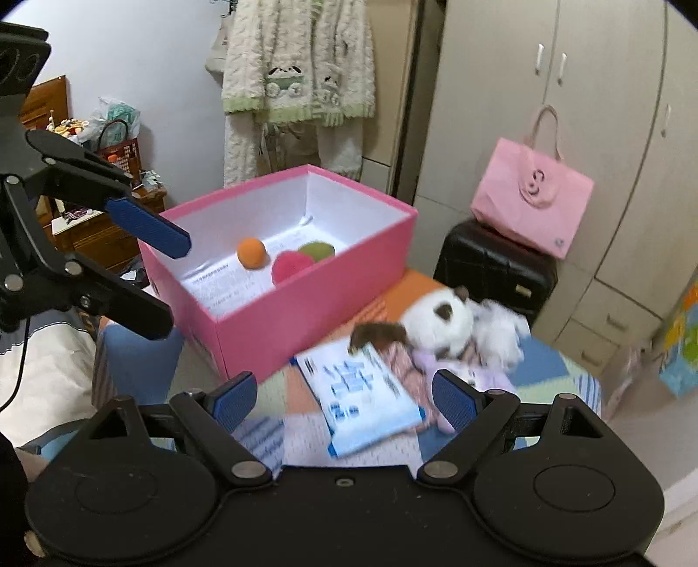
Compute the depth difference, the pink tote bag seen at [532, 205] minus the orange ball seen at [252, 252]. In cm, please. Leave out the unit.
34.3
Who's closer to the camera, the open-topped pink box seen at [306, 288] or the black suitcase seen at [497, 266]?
open-topped pink box
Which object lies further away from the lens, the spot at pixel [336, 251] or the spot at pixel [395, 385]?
spot at pixel [336, 251]
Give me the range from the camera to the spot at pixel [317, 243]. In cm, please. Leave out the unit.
44.3
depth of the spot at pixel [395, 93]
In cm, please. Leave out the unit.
104.9
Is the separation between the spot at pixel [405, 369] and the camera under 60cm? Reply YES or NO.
YES
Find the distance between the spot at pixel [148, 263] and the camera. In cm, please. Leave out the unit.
31.3
